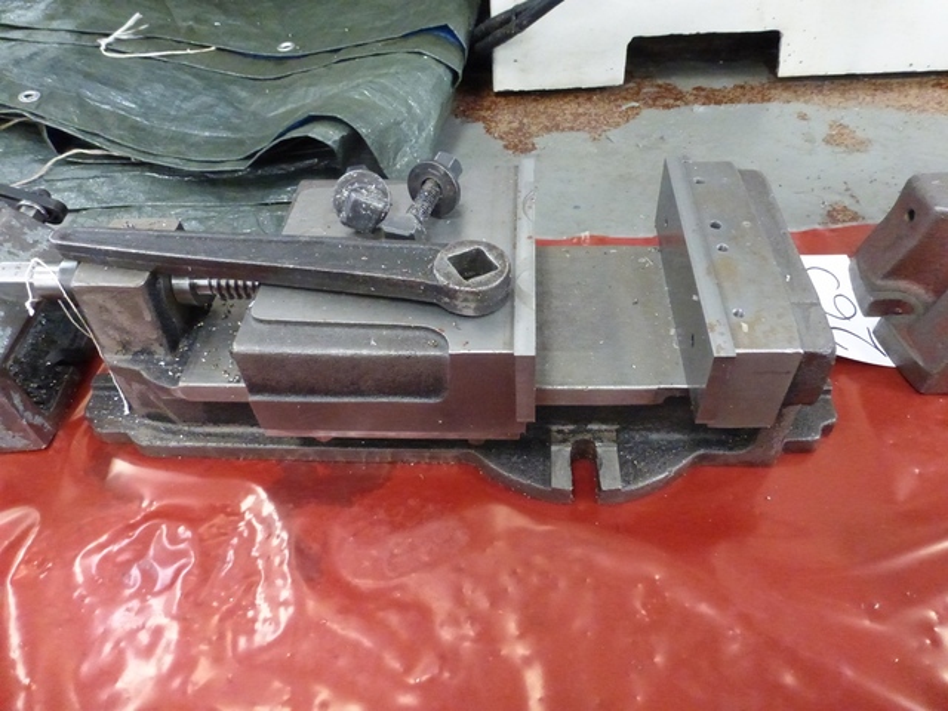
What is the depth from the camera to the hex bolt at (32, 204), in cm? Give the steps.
Edge pixels: (24, 190), (49, 221)
Actual span parallel to the image plane ≈ 3.0 cm
Span in pixels = √((49 - 24)² + (221 - 190)²) = 40 px
Focal length ≈ 660 px
Depth = focal length × actual span / span in pixels = 660 × 3.0 / 40 = 49.5 cm
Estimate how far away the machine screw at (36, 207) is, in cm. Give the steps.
Edge pixels: (17, 208), (47, 208)
Actual span parallel to the image plane ≈ 2.3 cm
Span in pixels = 47 - 17 = 30 px
Depth = focal length × actual span / span in pixels = 660 × 2.3 / 30 = 50.6 cm
